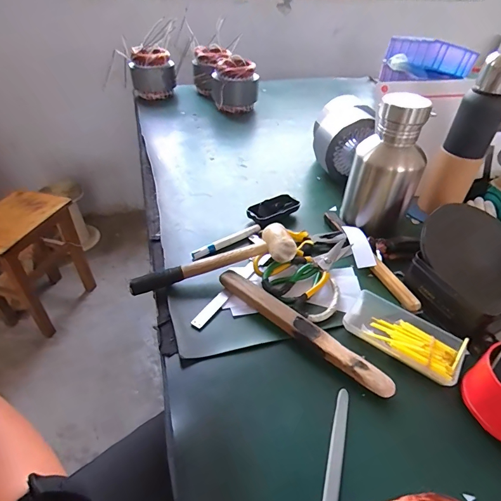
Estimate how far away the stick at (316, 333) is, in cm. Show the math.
Opposite edges: (221, 274), (394, 394)
Real span ≈ 28.9 cm
Span in pixels = sqrt((394 - 221)^2 + (394 - 274)^2) = 211 px
Focal length ≈ 350 px
Distance = focal length * real span / span in pixels = 350 * 28.9 / 211 = 47.9 cm
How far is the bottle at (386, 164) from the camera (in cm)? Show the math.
Opposite edges: (420, 94), (364, 233)
Real span ≈ 26.8 cm
Span in pixels = sqrt((420 - 364)^2 + (233 - 94)^2) = 150 px
Distance = focal length * real span / span in pixels = 350 * 26.8 / 150 = 62.5 cm
